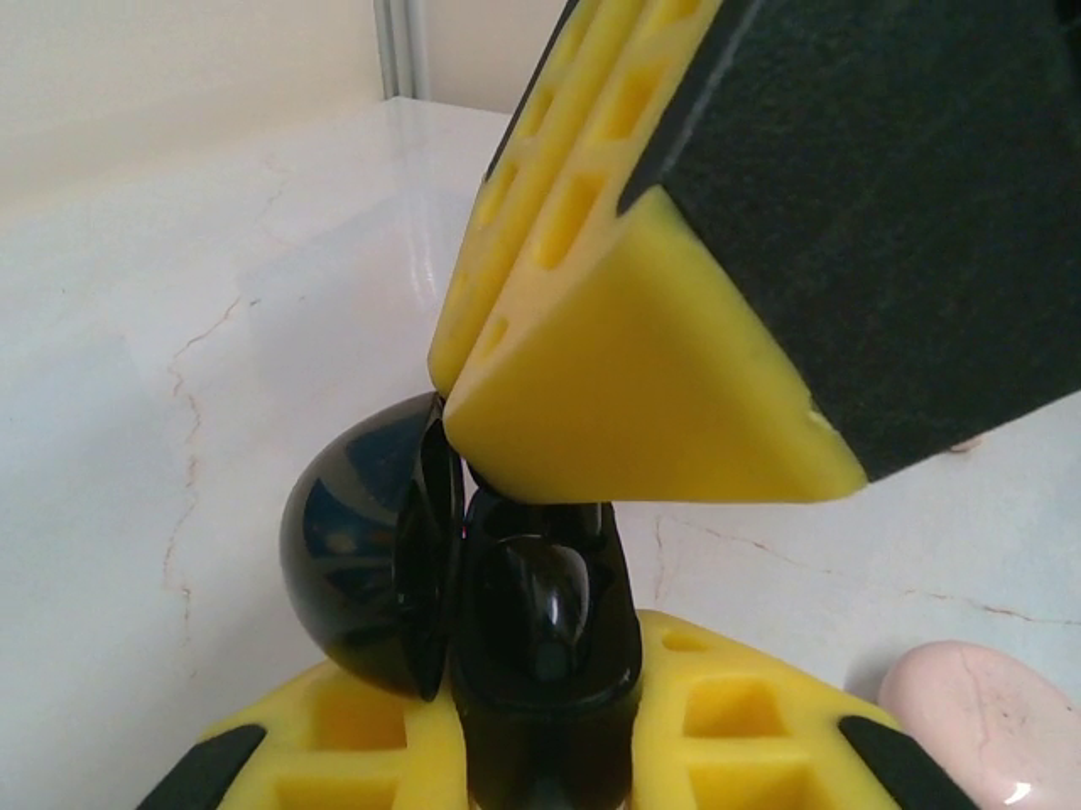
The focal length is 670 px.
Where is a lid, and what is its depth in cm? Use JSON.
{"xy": [374, 513], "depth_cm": 6.8}
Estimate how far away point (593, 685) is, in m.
0.068
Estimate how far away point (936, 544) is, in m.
0.232
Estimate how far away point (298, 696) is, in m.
0.071
